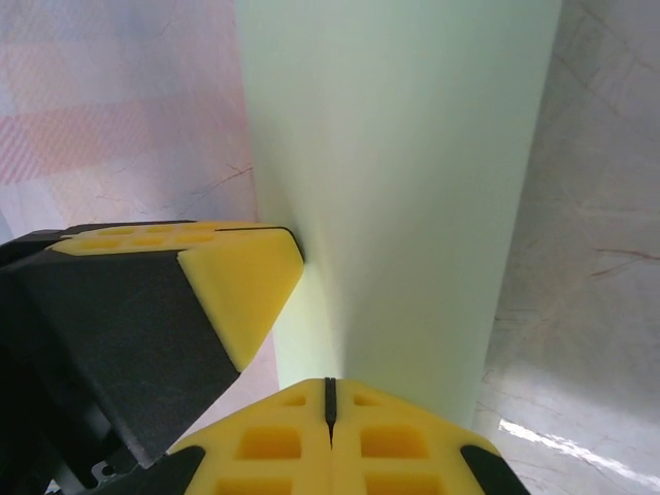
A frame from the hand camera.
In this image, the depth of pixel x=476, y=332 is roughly 9.6 cm.
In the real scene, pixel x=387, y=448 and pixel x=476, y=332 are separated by 3.8 cm, point to point.
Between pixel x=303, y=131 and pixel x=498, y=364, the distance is 7.6 cm.
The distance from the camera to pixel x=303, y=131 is 10.8 cm.
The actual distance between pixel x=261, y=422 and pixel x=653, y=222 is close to 7.3 cm.
